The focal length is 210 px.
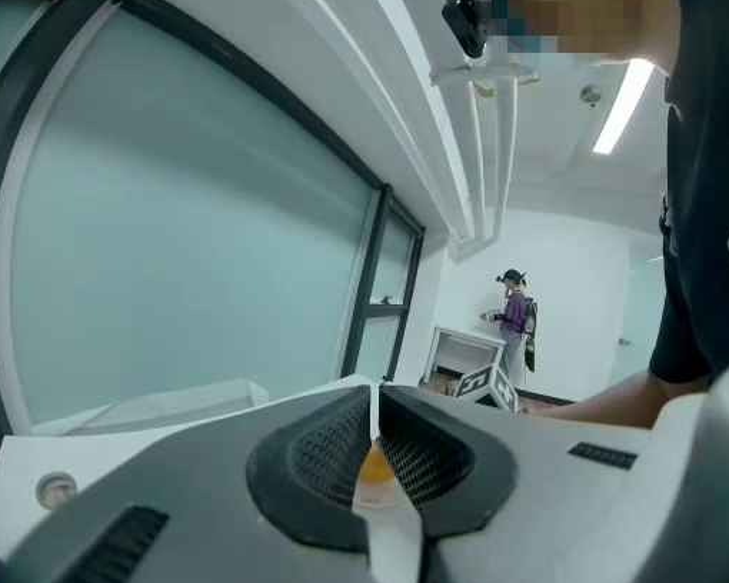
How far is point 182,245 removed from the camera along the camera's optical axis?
606 millimetres

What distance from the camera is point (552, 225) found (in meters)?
2.287

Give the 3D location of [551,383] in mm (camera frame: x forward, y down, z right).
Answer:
(2159, 1246, 2416)

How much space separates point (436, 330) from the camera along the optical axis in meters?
2.536

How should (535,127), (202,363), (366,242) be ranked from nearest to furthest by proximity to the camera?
(202,363) → (366,242) → (535,127)

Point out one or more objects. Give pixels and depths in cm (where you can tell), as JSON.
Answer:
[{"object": "food", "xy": [376, 466]}, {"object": "person", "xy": [516, 319], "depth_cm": 201.9}]

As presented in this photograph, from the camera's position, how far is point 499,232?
94.14 inches

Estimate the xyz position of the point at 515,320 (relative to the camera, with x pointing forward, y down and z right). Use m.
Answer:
(2.025, 0.333, 1.621)

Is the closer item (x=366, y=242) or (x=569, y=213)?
(x=366, y=242)

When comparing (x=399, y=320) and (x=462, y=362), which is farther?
(x=462, y=362)

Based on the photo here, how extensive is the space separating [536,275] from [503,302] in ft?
1.916

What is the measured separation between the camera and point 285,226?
0.943m

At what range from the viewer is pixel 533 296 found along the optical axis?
237.9 cm

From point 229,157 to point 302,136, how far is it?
39.5 cm

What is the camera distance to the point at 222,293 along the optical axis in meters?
0.768

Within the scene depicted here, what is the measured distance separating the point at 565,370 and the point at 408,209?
285.6 centimetres

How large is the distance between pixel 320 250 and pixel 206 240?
0.593m

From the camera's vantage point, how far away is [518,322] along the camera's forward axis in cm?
202.1
